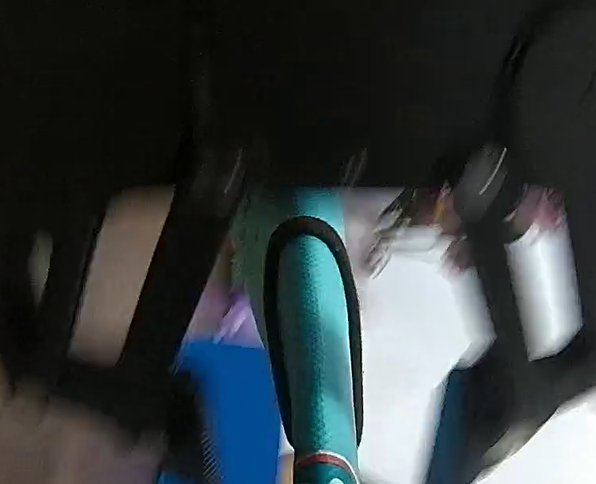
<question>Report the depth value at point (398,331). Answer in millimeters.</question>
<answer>1048 millimeters</answer>
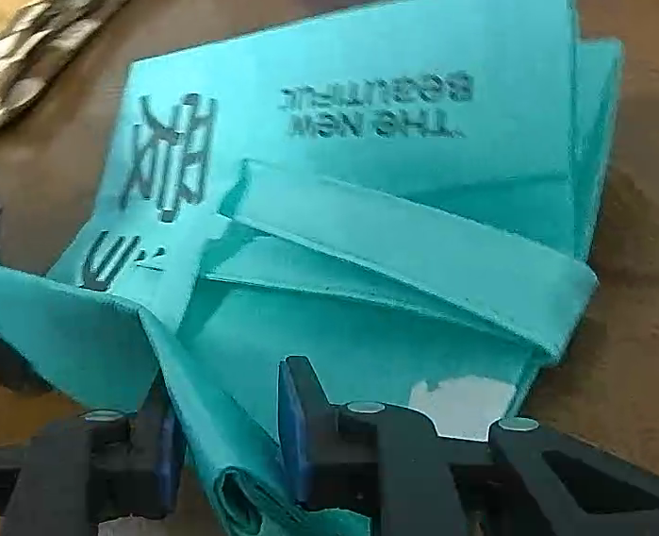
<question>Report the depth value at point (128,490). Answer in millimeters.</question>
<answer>89 millimeters</answer>
